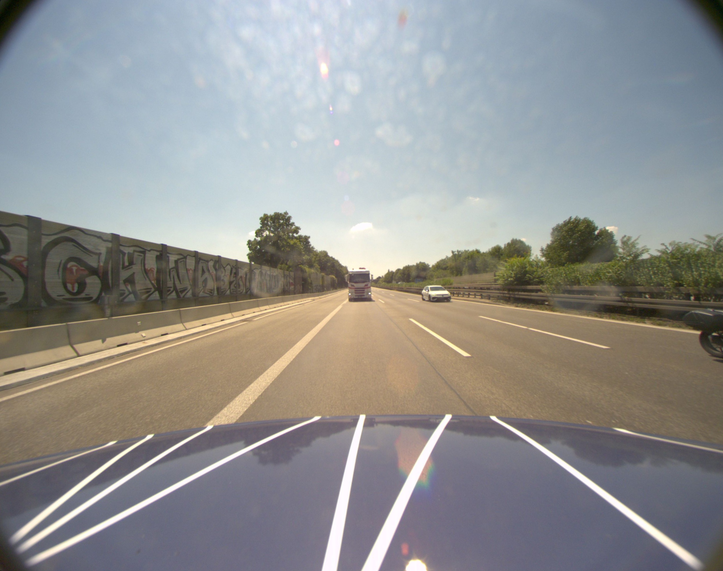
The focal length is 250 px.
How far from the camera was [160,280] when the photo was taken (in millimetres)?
9963

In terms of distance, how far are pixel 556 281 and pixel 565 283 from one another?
0.48 m

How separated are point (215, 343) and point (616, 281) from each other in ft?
48.1

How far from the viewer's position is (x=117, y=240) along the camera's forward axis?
26.9 feet

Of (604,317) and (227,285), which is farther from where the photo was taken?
(227,285)

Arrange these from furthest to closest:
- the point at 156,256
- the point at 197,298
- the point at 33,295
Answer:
the point at 197,298 → the point at 156,256 → the point at 33,295

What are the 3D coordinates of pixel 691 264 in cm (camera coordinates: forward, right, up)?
(797, 1031, 75)

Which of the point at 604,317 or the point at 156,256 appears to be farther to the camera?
the point at 156,256

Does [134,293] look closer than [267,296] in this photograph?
Yes

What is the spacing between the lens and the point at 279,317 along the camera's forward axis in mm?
14343

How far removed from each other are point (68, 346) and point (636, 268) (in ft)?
58.5

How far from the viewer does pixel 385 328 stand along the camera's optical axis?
10101 millimetres

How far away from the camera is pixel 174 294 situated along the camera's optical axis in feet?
35.2

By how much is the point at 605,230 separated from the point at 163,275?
2536 inches

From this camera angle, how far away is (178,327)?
9.17 metres

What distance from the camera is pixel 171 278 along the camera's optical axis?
1061cm

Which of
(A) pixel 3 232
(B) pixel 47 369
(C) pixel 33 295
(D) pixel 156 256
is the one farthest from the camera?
(D) pixel 156 256

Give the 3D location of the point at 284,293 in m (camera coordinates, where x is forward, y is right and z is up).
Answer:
(25.94, -8.02, -0.53)

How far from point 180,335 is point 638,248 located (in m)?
16.8

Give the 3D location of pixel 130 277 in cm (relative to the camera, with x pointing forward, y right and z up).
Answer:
(865, -791, 37)

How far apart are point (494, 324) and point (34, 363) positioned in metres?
13.2

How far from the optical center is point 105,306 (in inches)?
272

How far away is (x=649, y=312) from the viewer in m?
8.45
